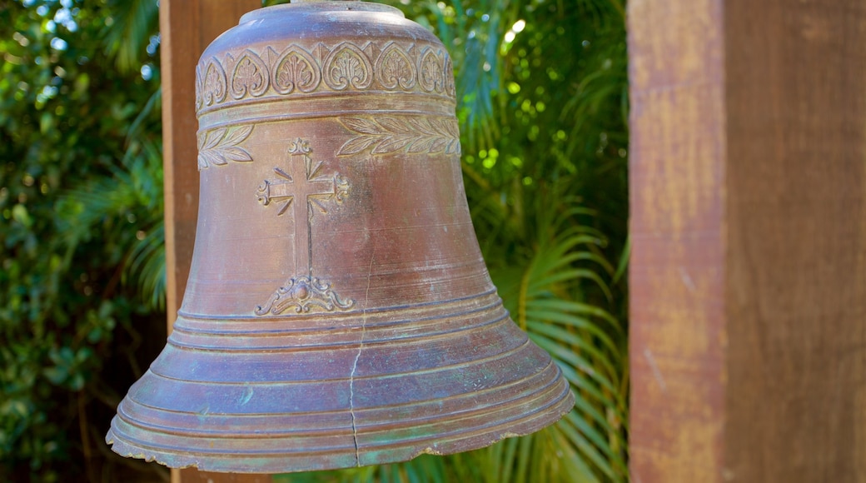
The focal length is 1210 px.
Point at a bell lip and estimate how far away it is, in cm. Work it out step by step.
Pixel: (347, 459)
Edges: (115, 452), (572, 407)
Size in the image = sqrt((572 - 115)**2 + (452 - 407)**2) = 459 px
Actual size ~ 33.7 cm
Depth = focal length * actual size / size in the image = 1210 * 33.7 / 459 = 88.8 cm
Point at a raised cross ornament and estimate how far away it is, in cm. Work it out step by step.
Pixel: (302, 206)
Edges: (302, 139), (302, 312)
Size in the image = 312 - 139 = 173 px
Actual size ~ 13.8 cm
Depth = focal length * actual size / size in the image = 1210 * 13.8 / 173 = 96.5 cm
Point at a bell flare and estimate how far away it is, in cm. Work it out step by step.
Pixel: (339, 391)
Edges: (116, 415), (560, 374)
Size in the image = sqrt((560 - 116)**2 + (415 - 374)**2) = 446 px
Actual size ~ 33.7 cm
Depth = focal length * actual size / size in the image = 1210 * 33.7 / 446 = 91.4 cm
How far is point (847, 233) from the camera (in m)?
0.642
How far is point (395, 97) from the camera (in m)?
0.979
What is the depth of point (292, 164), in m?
0.968
